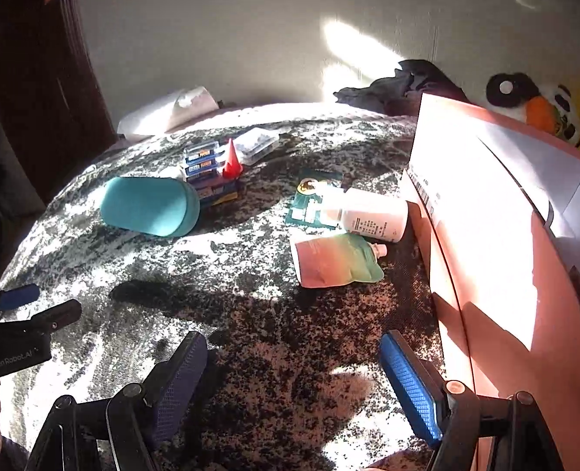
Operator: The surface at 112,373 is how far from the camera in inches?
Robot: 6.6
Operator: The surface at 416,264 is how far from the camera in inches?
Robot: 9.0
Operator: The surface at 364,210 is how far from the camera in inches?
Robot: 9.2
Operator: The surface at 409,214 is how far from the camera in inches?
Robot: 10.5
